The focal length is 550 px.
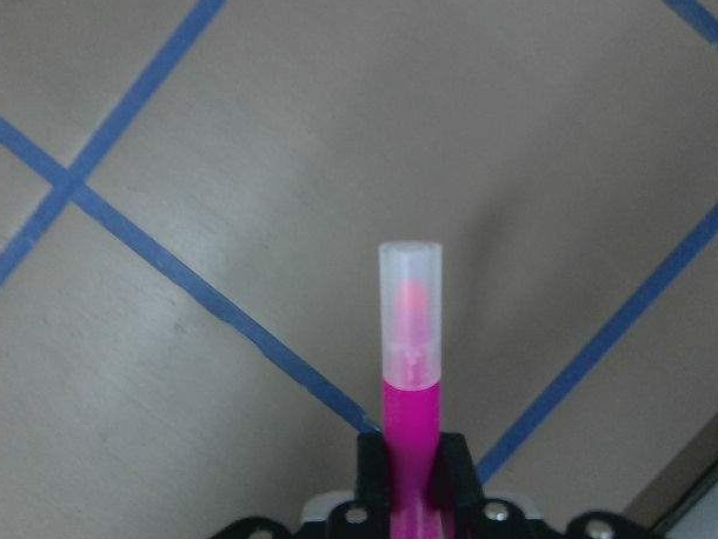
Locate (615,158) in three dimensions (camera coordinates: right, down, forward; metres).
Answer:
(0.114, -0.050, 0.242)

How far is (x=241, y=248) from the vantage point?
24.7 cm

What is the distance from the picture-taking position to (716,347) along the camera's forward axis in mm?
249

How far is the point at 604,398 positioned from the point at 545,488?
0.05 m

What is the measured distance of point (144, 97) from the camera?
238 millimetres

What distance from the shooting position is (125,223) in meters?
0.24

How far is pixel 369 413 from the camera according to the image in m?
0.26

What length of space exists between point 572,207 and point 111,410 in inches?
9.16

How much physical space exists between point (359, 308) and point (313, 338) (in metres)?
0.03

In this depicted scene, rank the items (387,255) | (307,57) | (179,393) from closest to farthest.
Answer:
(387,255)
(307,57)
(179,393)

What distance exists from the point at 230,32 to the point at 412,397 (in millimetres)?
177

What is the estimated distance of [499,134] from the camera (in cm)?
24.1

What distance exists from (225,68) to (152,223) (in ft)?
0.25

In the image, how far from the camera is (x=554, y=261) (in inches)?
9.74

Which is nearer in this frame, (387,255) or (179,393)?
(387,255)

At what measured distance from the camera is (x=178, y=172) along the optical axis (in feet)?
0.80

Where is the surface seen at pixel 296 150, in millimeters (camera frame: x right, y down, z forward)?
(-28, -53, 241)

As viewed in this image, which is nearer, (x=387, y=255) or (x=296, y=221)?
(x=387, y=255)

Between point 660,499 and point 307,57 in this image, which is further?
point 660,499

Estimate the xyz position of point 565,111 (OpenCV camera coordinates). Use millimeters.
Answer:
(91, -70, 240)

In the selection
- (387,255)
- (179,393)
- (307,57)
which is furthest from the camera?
(179,393)

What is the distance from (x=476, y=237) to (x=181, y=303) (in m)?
0.14

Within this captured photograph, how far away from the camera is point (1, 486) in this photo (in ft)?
0.86
